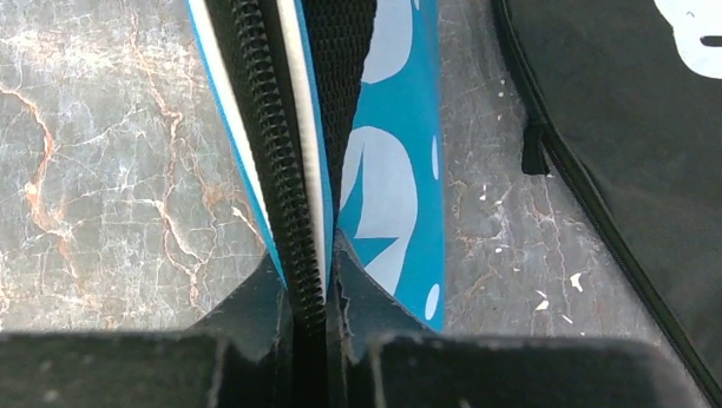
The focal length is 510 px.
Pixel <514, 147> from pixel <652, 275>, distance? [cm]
10.5cm
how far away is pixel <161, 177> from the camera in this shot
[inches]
10.3in
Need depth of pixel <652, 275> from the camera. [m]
0.304m
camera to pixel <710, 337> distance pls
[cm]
31.0cm
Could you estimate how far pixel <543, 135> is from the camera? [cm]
29.1cm
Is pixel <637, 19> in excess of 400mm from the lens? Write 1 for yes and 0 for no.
0
